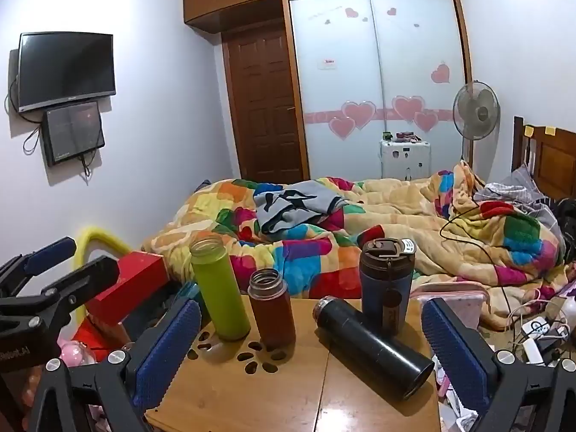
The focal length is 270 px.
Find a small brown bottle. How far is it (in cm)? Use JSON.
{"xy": [270, 301], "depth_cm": 36.7}
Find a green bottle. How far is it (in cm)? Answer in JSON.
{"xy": [211, 264], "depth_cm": 36.9}
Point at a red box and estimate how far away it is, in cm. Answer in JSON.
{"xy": [142, 272], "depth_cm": 66.3}
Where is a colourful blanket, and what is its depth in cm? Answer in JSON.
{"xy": [491, 245], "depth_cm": 69.6}
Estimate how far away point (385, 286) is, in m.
0.355
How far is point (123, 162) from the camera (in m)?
1.430
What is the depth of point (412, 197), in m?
1.091
